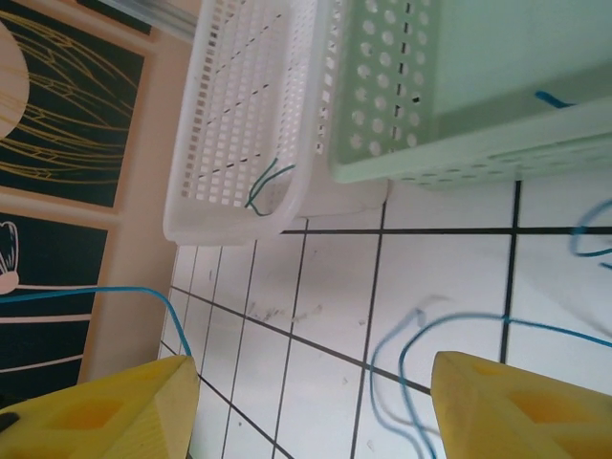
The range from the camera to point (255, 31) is 458mm.
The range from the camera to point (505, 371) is 76mm.
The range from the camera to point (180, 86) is 781mm.
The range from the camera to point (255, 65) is 457mm.
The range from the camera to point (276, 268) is 401mm.
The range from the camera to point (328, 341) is 314mm.
